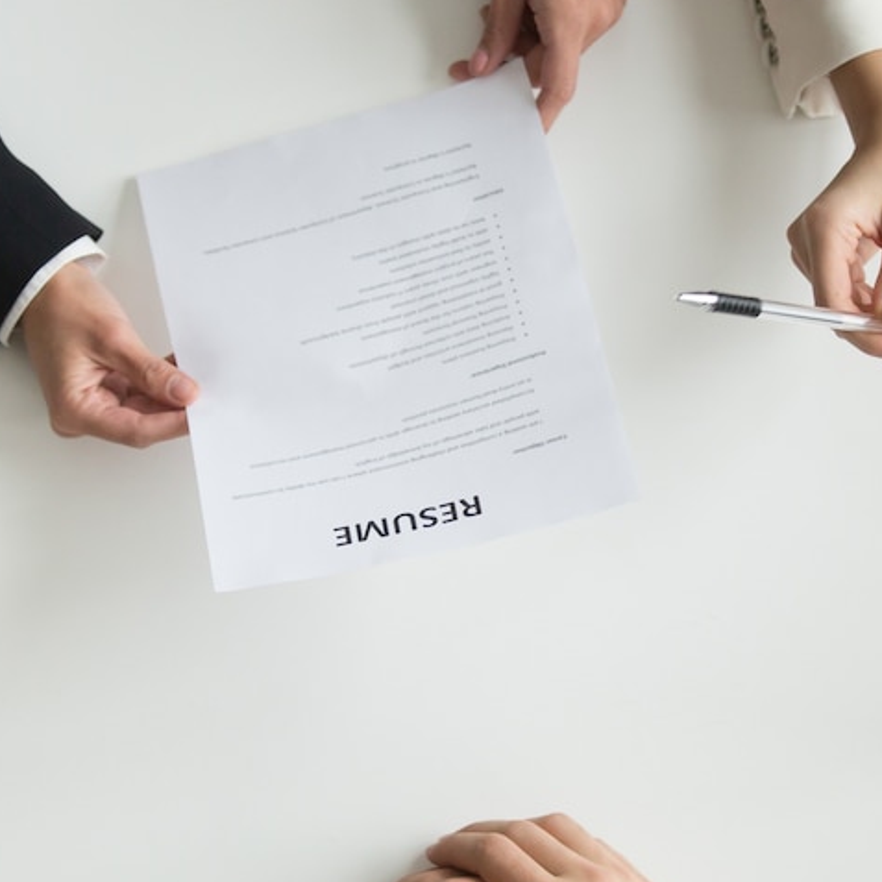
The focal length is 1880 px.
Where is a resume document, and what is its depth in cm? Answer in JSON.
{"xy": [383, 337], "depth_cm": 107.0}
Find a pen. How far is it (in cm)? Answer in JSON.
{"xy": [786, 313], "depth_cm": 98.1}
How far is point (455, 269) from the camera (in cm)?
107.9
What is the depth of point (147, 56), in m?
1.16
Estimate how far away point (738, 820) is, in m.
1.00
